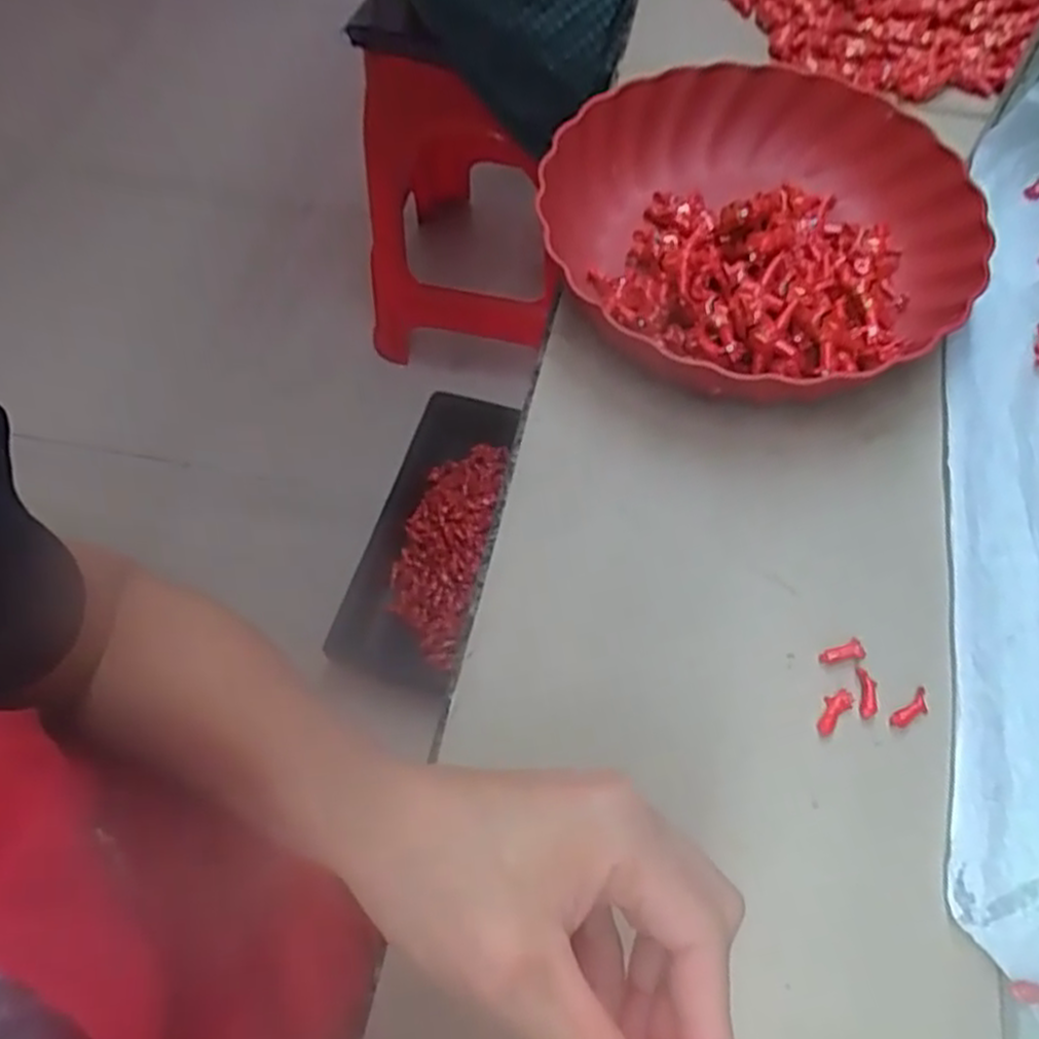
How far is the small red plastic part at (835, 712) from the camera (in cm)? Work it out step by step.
Edges: (851, 692), (818, 735)
True size ~ 2.5 cm
Apparent size = sqrt((851 - 818)**2 + (735 - 692)**2) = 54 px
Focal length ~ 800 px
Depth = focal length * true size / apparent size = 800 * 2.5 / 54 = 37.0 cm
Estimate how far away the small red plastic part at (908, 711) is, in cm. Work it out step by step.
Edges: (925, 692), (890, 727)
True size ~ 2.3 cm
Apparent size = sqrt((925 - 890)**2 + (727 - 692)**2) = 49 px
Depth = focal length * true size / apparent size = 800 * 2.3 / 49 = 37.6 cm
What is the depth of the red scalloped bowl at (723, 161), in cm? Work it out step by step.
Edges: (542, 232), (992, 232)
True size ~ 25.4 cm
Apparent size = 992 - 542 = 450 px
Depth = focal length * true size / apparent size = 800 * 25.4 / 450 = 45.2 cm
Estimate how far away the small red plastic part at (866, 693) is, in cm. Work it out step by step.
Edges: (864, 667), (868, 720)
True size ~ 2.4 cm
Apparent size = sqrt((868 - 864)**2 + (720 - 667)**2) = 53 px
Depth = focal length * true size / apparent size = 800 * 2.4 / 53 = 36.2 cm
